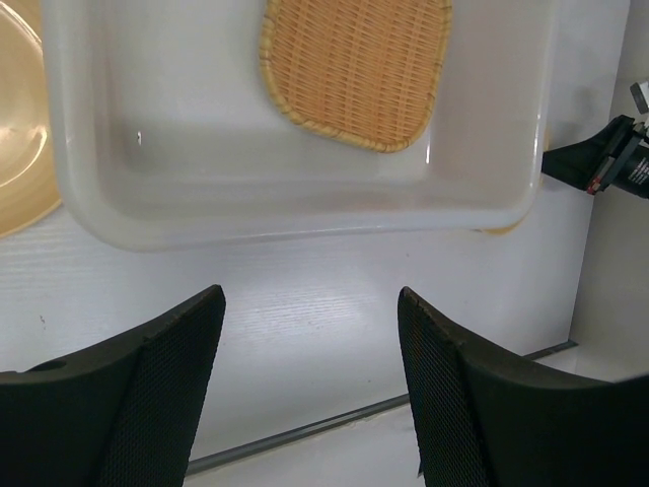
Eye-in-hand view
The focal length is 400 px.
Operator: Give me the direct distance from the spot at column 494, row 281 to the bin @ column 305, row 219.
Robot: 42.1cm
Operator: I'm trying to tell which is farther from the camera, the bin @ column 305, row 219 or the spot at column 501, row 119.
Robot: the spot at column 501, row 119
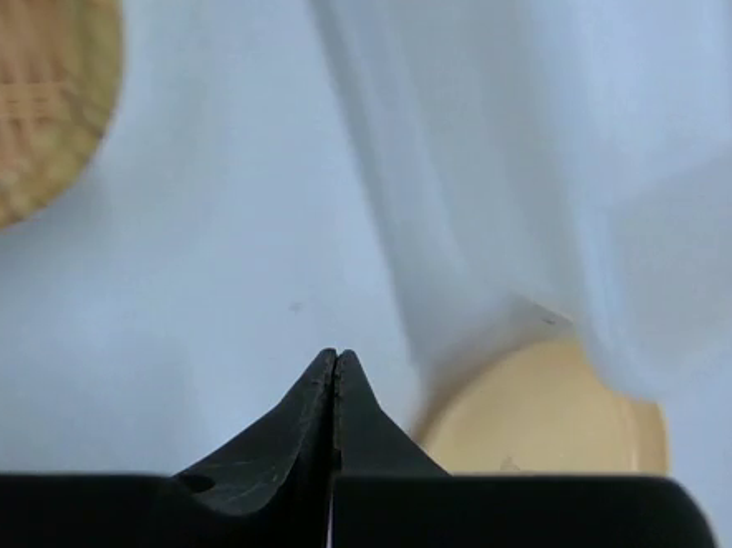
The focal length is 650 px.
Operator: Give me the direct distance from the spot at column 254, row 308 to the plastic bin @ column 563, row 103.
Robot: 16.0cm
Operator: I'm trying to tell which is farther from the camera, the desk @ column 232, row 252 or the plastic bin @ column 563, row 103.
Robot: the desk
